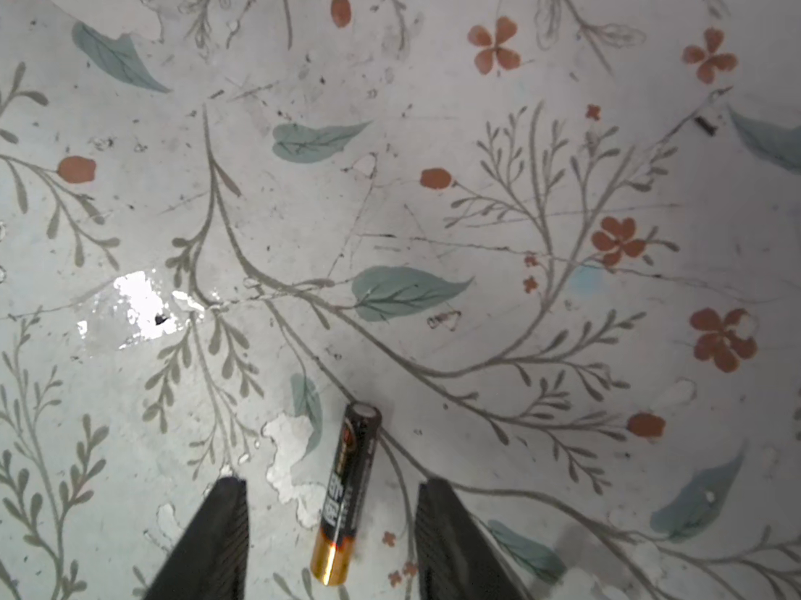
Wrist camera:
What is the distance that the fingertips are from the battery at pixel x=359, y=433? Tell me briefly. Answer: Straight-line range from the fingertips to the battery: 3.2 centimetres.
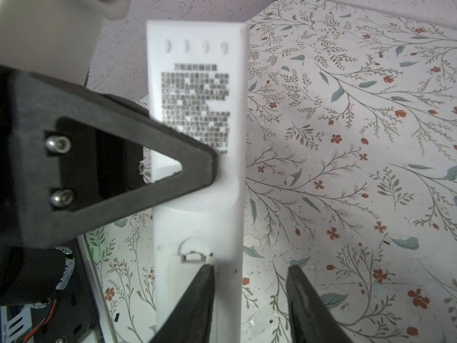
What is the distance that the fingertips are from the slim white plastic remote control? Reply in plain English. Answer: Straight-line range from the fingertips to the slim white plastic remote control: 10.2 centimetres.
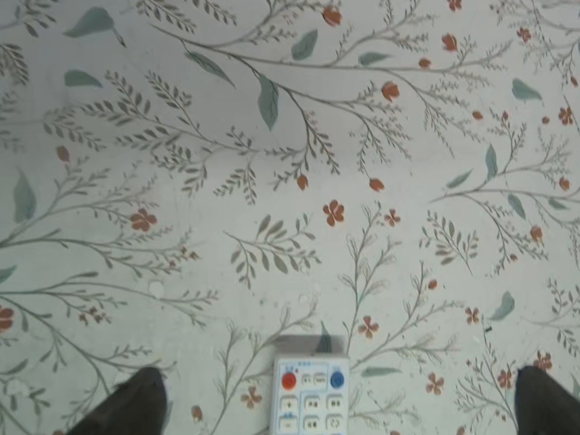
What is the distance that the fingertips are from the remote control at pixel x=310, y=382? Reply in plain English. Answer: Straight-line range from the fingertips to the remote control: 15.8 centimetres.
